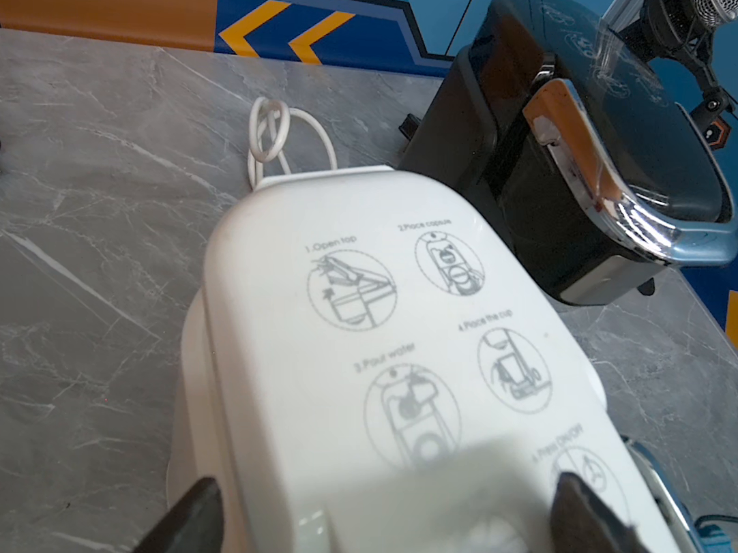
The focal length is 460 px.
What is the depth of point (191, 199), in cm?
39.6
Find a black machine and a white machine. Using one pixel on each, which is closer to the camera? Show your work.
Black machine: at (556, 132), depth ~ 23.6 cm
White machine: at (392, 393), depth ~ 10.2 cm
Depths: 10.2 < 23.6
Closer to the camera: white machine
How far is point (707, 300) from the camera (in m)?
0.648
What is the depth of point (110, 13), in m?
0.480
